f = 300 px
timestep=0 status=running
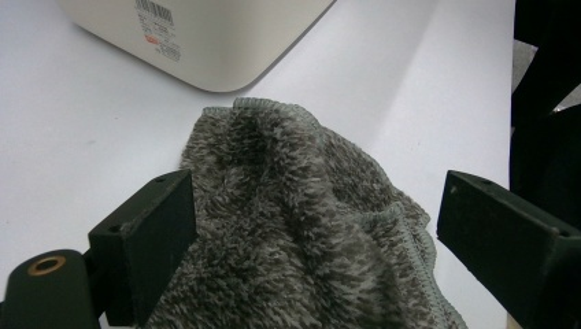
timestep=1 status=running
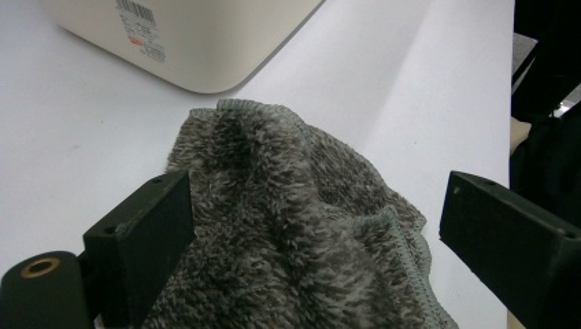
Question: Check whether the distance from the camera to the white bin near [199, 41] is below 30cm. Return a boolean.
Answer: True

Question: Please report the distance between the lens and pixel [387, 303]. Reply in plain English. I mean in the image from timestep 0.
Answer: 9.8cm from the camera.

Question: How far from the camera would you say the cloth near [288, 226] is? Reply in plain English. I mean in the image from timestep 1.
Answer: It's 9.6cm away.

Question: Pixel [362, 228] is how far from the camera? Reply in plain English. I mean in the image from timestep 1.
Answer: About 13.2cm.

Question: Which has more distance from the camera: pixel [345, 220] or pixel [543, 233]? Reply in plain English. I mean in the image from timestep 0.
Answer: The more distant is pixel [345, 220].

